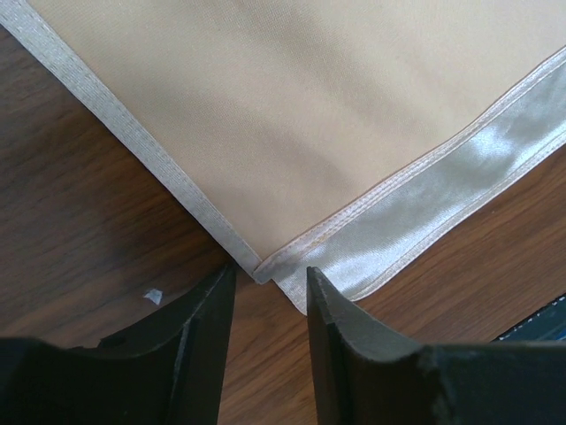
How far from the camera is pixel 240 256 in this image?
0.15 meters

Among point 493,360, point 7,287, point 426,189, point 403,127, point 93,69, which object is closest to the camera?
point 493,360

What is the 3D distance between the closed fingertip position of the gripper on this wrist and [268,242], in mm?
13

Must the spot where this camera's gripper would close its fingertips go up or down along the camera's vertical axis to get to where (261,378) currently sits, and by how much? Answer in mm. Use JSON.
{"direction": "down", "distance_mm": 69}

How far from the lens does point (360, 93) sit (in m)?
0.13

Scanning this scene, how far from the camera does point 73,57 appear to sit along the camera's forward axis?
94 millimetres

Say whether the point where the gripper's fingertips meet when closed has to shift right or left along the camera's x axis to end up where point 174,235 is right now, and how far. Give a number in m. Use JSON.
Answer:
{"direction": "left", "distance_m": 0.036}

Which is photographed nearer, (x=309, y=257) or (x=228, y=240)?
(x=228, y=240)

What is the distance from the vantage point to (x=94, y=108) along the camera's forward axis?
0.10 metres

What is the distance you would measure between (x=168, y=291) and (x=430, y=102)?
13.6cm

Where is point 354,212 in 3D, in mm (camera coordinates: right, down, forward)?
(30, -1, 158)

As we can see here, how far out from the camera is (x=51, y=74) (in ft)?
0.31

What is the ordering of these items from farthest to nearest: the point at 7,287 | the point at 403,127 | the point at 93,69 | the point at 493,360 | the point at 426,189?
the point at 426,189 > the point at 403,127 > the point at 7,287 > the point at 93,69 > the point at 493,360

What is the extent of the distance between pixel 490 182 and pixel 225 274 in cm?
14.8

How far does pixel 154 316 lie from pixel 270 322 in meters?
0.10

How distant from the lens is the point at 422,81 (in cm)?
13.9

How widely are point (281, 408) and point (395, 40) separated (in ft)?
0.70

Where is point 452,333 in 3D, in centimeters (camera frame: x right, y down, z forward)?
(12.1, 8.7, 25.2)

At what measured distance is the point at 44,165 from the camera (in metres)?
0.10

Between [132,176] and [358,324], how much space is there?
87 mm

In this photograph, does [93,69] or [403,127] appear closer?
[93,69]

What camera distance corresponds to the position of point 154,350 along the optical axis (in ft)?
0.20

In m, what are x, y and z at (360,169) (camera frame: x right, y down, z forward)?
(0.031, -0.020, 0.149)

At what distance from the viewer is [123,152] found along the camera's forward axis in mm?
111

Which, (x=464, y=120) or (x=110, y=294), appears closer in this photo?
(x=110, y=294)

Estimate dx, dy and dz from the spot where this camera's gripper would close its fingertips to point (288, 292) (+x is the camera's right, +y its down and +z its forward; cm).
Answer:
(0.8, 1.3, 1.8)

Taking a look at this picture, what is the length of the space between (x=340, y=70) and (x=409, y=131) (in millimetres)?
44
